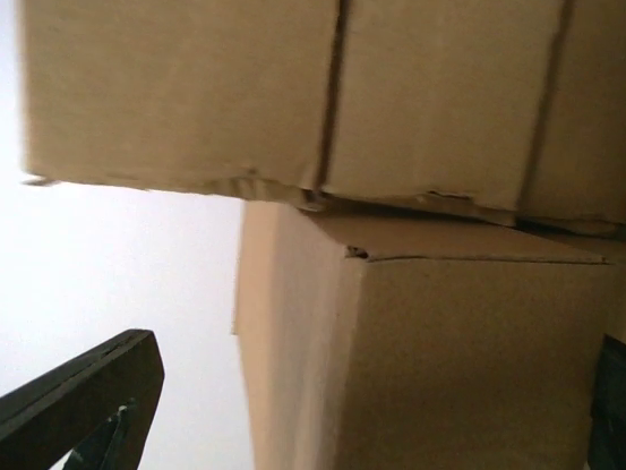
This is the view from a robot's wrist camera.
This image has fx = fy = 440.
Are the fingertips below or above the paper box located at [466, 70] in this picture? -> below
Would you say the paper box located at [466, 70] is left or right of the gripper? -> right
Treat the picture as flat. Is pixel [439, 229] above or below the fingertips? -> above
